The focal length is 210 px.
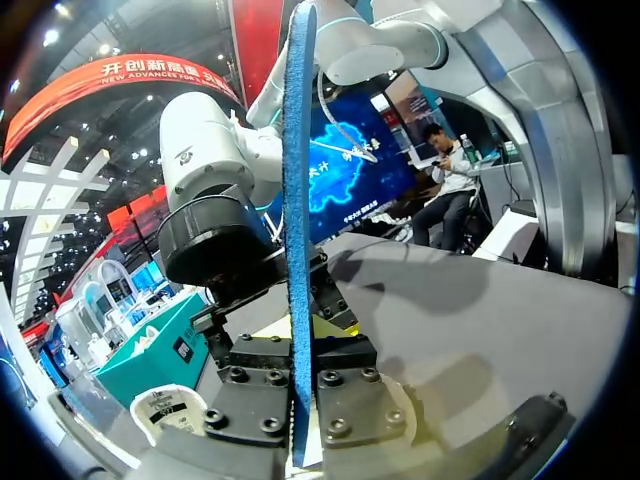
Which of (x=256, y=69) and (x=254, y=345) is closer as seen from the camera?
(x=254, y=345)

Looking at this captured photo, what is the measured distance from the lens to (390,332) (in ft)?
0.89

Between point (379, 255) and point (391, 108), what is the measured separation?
5.60m

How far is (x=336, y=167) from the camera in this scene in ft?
7.82

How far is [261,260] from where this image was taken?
0.527 ft

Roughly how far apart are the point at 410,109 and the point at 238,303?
18.949 ft

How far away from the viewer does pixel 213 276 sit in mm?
138

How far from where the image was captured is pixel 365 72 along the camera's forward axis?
0.866ft

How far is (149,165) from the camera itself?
15.450ft

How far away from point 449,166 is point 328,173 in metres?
1.37

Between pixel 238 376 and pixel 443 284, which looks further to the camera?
pixel 443 284

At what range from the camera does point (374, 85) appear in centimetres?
493.0

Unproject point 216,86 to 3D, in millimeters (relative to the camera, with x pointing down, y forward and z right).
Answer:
(-3479, 3518, -2189)

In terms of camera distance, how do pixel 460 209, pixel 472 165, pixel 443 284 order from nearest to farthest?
pixel 443 284, pixel 472 165, pixel 460 209

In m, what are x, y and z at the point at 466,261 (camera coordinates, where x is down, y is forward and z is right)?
(0.039, 0.301, 0.272)

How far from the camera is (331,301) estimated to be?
158mm

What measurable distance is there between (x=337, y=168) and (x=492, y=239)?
2027 mm
